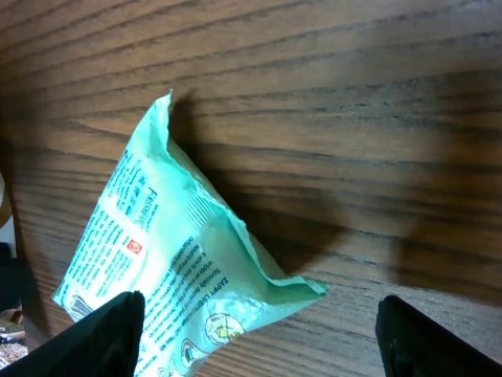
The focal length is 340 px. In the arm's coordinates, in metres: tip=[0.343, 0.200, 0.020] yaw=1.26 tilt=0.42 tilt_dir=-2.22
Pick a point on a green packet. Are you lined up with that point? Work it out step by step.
Green packet: pixel (168, 246)
Where the gripper would land: (265, 306)
Gap right in the picture: about -0.036 m
Gap up in the picture: about 0.010 m
Picture right, in the arm's axes = (cos(yaw), sin(yaw)) = (cos(1.26), sin(1.26)) = (0.306, 0.952)
Picture up, in the arm's axes = (-sin(yaw), cos(yaw)) = (-0.952, 0.306)
Move = gap right * picture right + gap up * picture up = -0.036 * (0.306, 0.952) + 0.010 * (-0.952, 0.306) = (-0.021, -0.031) m
Target = tip + move = (0.343, 0.200) + (-0.021, -0.031) = (0.322, 0.169) m
Length of the move = sqrt((-0.021)^2 + (-0.031)^2) = 0.037 m
Lined up (within 0.02 m)? 0.037 >= 0.02, so no
